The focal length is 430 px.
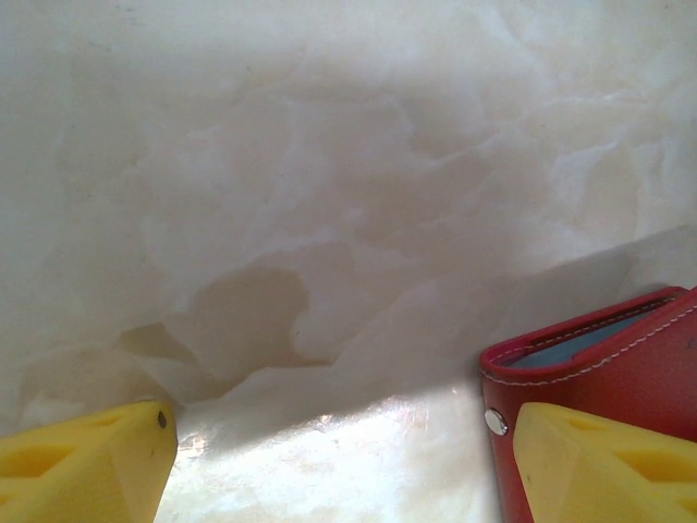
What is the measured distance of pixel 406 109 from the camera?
0.097 meters

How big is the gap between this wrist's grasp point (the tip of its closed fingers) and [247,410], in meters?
0.023

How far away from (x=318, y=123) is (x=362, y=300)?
0.134ft

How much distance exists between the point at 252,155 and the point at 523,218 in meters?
0.070

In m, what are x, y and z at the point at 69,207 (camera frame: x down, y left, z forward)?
(-0.011, 0.052, 0.081)

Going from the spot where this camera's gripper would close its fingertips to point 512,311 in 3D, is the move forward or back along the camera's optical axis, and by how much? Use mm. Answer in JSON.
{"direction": "forward", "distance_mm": 20}

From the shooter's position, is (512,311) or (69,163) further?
(512,311)

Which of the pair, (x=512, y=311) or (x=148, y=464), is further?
(x=512, y=311)

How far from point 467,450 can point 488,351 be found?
3.0cm

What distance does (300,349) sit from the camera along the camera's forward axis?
0.325 ft

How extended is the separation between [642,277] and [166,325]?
0.131 m

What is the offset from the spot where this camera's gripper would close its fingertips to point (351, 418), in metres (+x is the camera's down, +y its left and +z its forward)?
(0.004, -0.002, 0.012)

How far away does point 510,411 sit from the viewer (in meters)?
0.101

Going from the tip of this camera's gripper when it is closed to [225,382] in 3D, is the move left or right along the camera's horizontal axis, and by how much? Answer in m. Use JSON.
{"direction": "left", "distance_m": 0.027}

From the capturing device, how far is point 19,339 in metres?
0.083

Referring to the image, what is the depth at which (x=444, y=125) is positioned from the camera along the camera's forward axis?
100 millimetres

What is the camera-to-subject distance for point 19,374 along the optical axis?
84 mm

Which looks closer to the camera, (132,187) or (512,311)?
(132,187)

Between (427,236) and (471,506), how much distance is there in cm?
8.0

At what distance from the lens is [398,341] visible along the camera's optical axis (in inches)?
4.17

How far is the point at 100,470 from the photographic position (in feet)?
0.220

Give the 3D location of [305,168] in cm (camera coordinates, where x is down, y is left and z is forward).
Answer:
(-2.1, 0.8, 9.3)

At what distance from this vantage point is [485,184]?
0.345ft

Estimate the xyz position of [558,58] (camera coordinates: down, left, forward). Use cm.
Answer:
(-5.1, -5.4, 10.5)

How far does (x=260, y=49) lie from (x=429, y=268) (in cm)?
6.1
